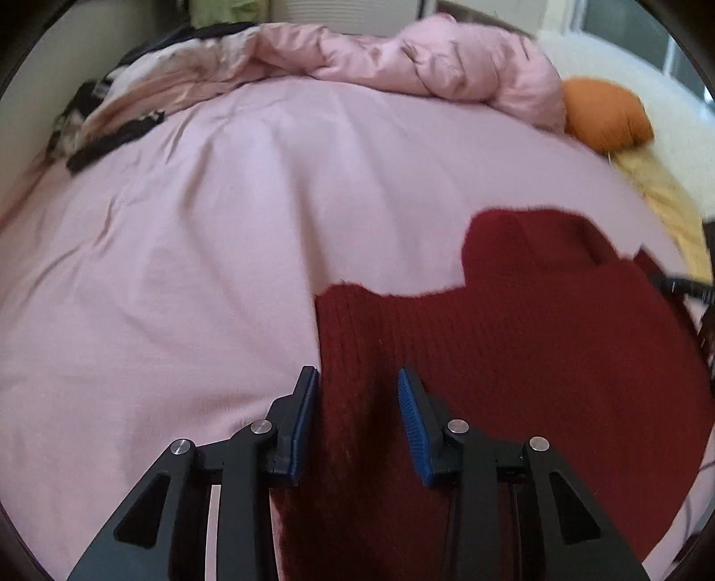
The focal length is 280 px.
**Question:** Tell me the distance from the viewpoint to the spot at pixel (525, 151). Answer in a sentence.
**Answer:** The spot at pixel (525, 151) lies at roughly 13.3 inches from the camera.

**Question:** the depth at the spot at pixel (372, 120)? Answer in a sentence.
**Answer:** From the lens, the spot at pixel (372, 120) is about 12.3 inches away.

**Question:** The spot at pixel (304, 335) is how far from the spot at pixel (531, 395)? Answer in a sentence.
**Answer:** The Euclidean distance from the spot at pixel (531, 395) to the spot at pixel (304, 335) measures 5.0 inches.

